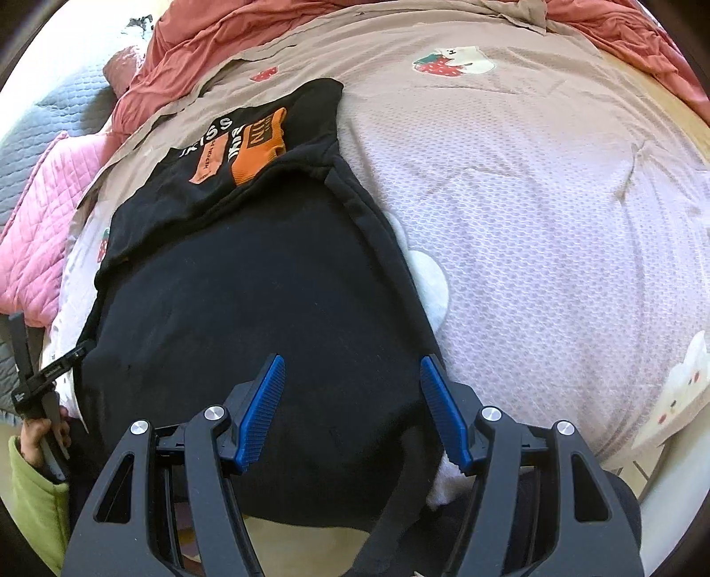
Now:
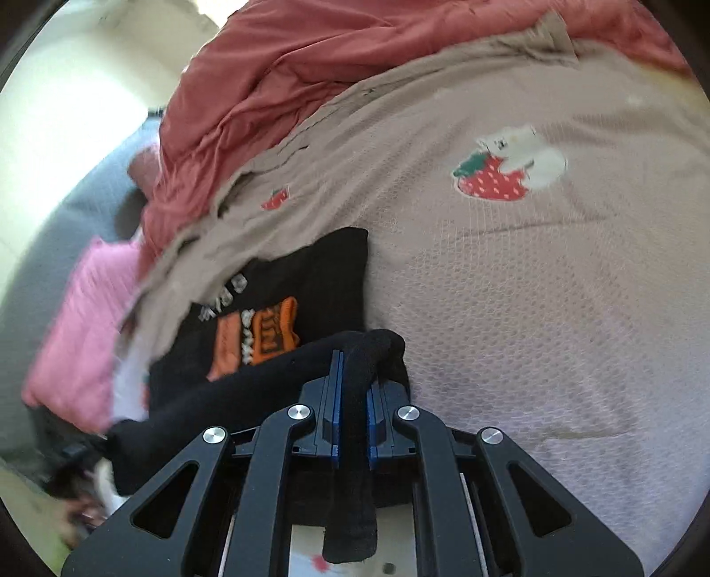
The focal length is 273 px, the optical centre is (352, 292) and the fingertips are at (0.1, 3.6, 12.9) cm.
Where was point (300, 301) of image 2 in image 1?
[289, 112]
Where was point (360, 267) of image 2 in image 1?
[336, 100]
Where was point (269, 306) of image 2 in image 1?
[259, 119]
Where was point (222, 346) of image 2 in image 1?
[206, 159]
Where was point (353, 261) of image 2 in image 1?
[331, 95]
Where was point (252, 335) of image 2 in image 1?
[241, 139]
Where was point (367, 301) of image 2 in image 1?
[340, 115]
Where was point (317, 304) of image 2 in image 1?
[299, 115]
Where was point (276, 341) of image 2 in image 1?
[264, 136]
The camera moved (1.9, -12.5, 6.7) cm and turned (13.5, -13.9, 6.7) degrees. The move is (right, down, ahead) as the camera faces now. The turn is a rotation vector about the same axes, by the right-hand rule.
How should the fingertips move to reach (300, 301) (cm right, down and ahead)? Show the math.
In image 1: (289, 112)
Lens distortion: too large to triangulate
Depth ≈ 20.8 cm
Right of the camera = (x − centre x) × depth / focal length = (300 − 352) × 20.8 / 273 = -4.0 cm
Down from the camera = (y − centre y) × depth / focal length = (301 − 292) × 20.8 / 273 = 0.7 cm
From the fingertips = (right, down, depth) − fingertips = (-4.0, 0.7, 20.8) − (0.1, 3.6, 12.9) = (-4.1, -2.9, 7.9) cm
Between the fingers? no
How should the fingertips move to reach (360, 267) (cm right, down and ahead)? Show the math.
In image 1: (336, 100)
Lens distortion: too large to triangulate
Depth ≈ 20.1 cm
Right of the camera = (x − centre x) × depth / focal length = (360 − 352) × 20.1 / 273 = 0.6 cm
Down from the camera = (y − centre y) × depth / focal length = (267 − 292) × 20.1 / 273 = -1.8 cm
From the fingertips = (right, down, depth) − fingertips = (0.6, -1.8, 20.1) − (0.1, 3.6, 12.9) = (0.5, -5.4, 7.2) cm
Between the fingers? no
